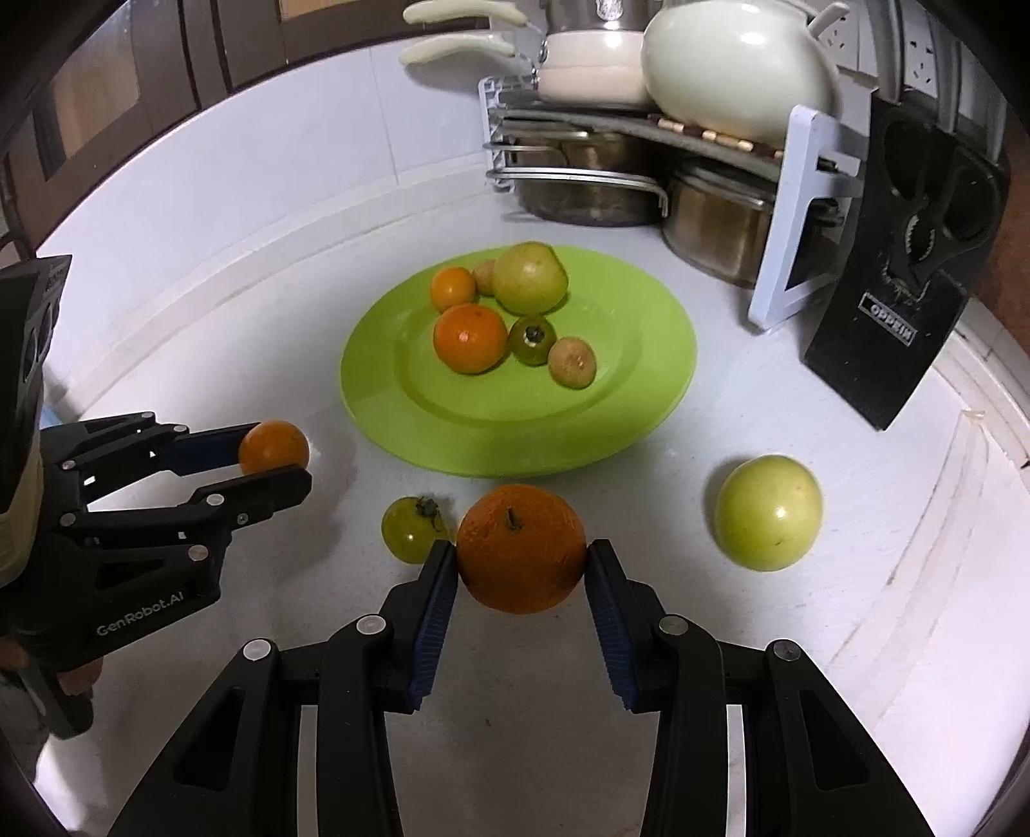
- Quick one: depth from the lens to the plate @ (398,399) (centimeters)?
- The camera is 21.3 centimeters from the plate @ (398,399).
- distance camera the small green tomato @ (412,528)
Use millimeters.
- Looks like 152 millimeters.
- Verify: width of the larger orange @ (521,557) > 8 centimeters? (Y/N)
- N
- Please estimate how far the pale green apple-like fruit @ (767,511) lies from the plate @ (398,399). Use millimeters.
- Just about 189 millimeters.
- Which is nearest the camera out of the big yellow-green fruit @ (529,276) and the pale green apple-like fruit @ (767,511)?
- The pale green apple-like fruit sits closer.
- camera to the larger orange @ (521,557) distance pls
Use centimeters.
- Its depth is about 10.1 centimeters.
